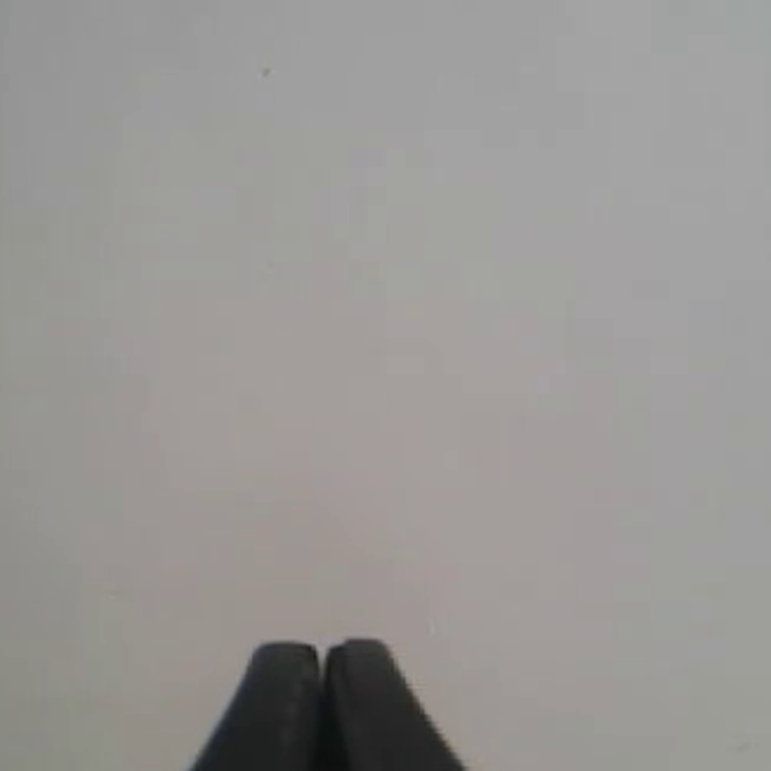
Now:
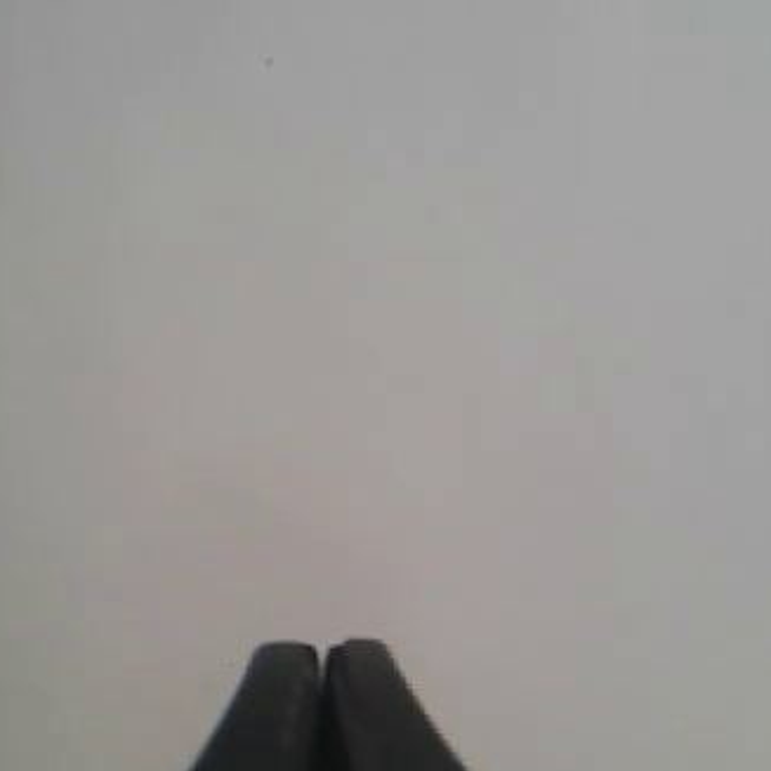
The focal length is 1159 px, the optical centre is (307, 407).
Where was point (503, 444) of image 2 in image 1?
[524, 440]
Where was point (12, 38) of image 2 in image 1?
[7, 77]
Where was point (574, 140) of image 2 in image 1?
[571, 131]
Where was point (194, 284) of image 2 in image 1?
[204, 304]
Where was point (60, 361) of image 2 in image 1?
[77, 392]
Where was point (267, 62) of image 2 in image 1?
[259, 79]
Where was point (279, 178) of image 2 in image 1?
[280, 193]
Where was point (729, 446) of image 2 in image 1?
[752, 426]
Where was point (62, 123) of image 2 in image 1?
[61, 157]
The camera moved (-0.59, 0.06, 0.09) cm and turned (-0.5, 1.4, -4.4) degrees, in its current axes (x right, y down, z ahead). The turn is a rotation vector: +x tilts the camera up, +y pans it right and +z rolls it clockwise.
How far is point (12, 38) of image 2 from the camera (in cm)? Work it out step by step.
In image 1: (7, 77)
Lens distortion: small
Without the rotation = (7, 77) rotated by (0.5, -1.4, 4.4) degrees = (3, 41)
Shift in x = 3 - 12 = -9 px, too small to triangulate
Estimated depth ≈ 67.0 cm
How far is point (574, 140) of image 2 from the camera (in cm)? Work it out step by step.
In image 1: (571, 131)
Lens distortion: small
Without the rotation = (571, 131) rotated by (0.5, -1.4, 4.4) degrees = (563, 142)
Shift in x = 563 - 574 = -11 px
Pixels from centre = 563 - 307 = 256 px
Depth = (focal length * move right - pixels from centre * move ahead) / shift = (1159 * (-0.59) - 256 * 0.09) / (-11) = (-683.81 - 23.04) / (-11) = -706.85 / (-11) = 64.3 cm
